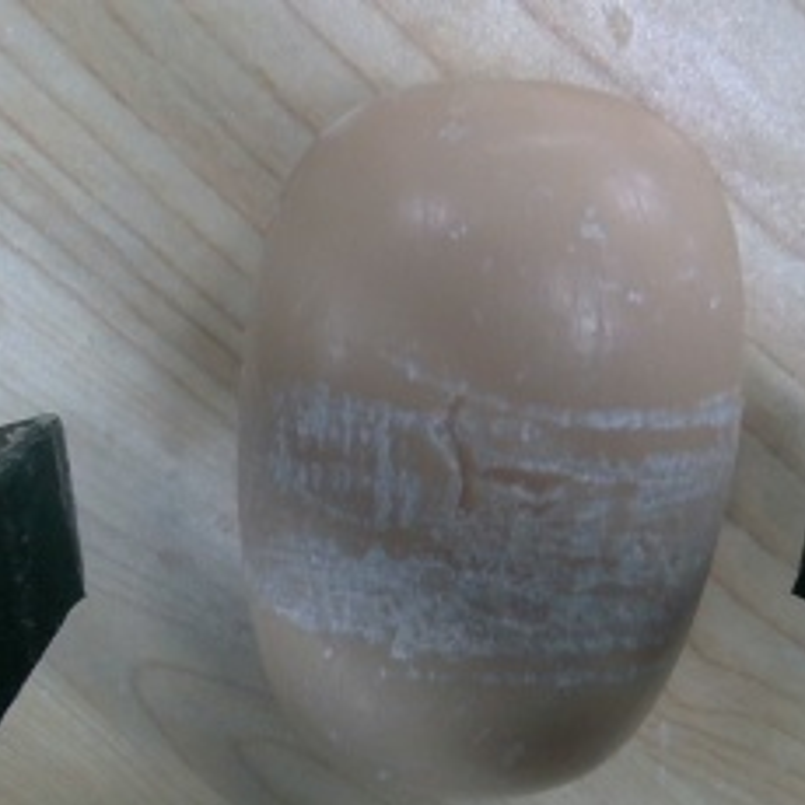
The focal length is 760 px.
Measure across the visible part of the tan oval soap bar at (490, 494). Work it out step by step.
Physical size ≈ 7.2 cm
Opposite edges: (490, 85), (490, 789)
Size in pixels = 789 − 85 = 704 px
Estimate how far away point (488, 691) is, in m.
0.078
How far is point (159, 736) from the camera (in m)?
0.128
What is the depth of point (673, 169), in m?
0.073
